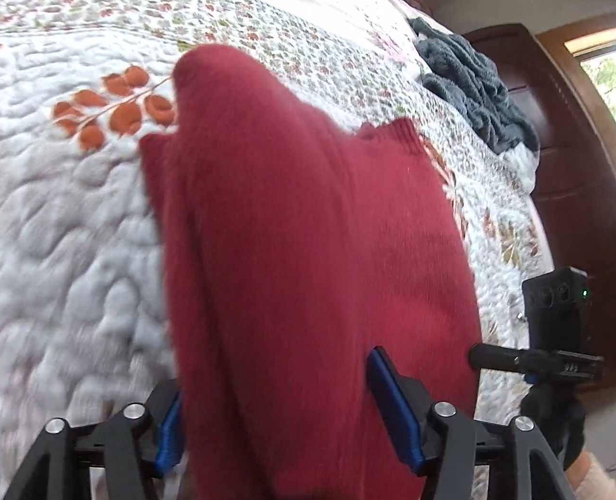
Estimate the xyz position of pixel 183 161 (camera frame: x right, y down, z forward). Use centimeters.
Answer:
(-3.9, -2.9, 8.4)

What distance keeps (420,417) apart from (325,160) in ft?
0.321

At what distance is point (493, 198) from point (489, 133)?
9.34 inches

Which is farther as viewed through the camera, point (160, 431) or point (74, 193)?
point (74, 193)

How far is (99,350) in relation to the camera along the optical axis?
93mm

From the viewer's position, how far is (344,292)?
0.306ft

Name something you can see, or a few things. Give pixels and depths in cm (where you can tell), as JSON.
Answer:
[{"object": "red sweater", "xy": [313, 285], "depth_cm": 8.3}, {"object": "bed quilt", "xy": [26, 247]}]

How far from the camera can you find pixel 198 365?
0.247 ft

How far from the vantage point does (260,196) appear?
8.1cm

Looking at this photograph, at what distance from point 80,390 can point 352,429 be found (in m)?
0.107

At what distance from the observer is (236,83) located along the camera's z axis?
89 mm

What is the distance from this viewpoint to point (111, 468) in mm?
41

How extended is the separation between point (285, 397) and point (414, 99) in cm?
46.0

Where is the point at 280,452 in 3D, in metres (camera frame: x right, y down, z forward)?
(-0.007, 0.058, 0.070)

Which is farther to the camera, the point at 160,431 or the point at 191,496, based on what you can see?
the point at 191,496

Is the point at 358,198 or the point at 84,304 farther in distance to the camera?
the point at 358,198

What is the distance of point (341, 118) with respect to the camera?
0.287m

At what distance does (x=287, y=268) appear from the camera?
3.15 inches
